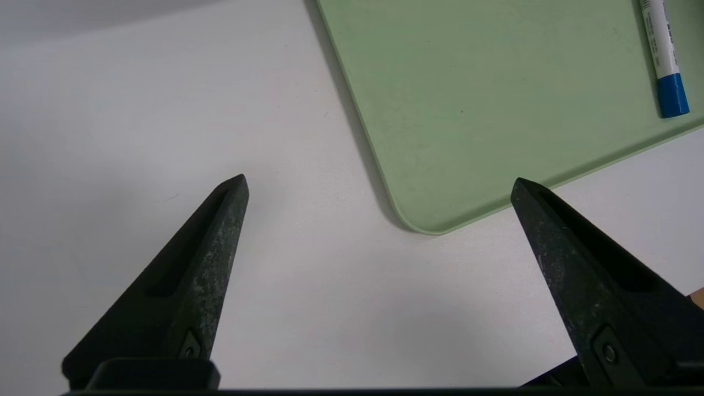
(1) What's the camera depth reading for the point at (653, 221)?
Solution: 0.323 m
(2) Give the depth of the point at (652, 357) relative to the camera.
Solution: 0.066 m
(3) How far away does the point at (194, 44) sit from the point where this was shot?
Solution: 0.260 m
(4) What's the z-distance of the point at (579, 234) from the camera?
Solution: 0.096 m
